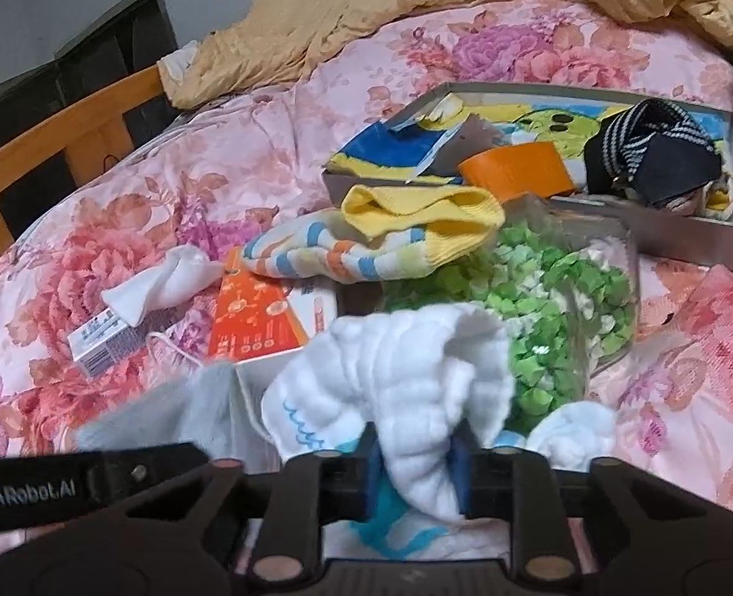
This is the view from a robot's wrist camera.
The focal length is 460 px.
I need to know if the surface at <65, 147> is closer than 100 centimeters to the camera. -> yes
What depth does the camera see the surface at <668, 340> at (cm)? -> 18.8 centimeters from the camera.
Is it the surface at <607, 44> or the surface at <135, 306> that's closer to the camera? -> The nearer one is the surface at <135, 306>.
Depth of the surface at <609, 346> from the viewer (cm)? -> About 19.8 centimeters from the camera.
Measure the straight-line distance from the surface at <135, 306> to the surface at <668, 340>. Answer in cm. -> It's about 33.3 centimeters.
